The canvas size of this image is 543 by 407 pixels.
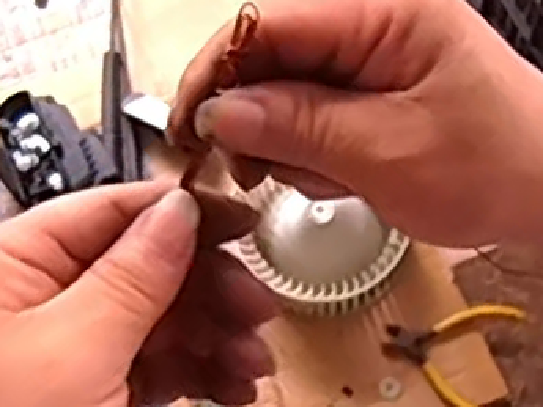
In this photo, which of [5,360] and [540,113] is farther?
[540,113]

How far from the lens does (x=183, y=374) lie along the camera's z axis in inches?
12.62

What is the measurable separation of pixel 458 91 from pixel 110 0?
2.521 ft

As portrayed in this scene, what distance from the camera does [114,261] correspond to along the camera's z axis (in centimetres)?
28.3

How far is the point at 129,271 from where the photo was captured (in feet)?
0.92

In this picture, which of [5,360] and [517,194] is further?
[517,194]

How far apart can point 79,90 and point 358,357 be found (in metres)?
0.36

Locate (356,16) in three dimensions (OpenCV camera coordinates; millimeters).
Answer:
(23, -52, 278)

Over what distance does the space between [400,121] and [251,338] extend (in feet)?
0.26

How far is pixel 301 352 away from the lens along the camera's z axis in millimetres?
826

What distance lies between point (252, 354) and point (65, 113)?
666 mm

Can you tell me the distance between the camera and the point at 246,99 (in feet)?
0.92

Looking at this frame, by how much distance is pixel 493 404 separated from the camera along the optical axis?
0.81 metres

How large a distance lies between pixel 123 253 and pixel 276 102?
0.194 ft

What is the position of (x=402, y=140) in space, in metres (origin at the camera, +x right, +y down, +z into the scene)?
(0.036, -0.017, 0.276)

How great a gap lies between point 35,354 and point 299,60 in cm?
10.6

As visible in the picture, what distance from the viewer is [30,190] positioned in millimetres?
862

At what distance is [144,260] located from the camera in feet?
0.93

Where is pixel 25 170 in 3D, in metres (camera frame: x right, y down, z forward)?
(-0.204, -0.028, 0.862)

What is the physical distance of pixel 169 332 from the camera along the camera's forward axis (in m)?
0.32
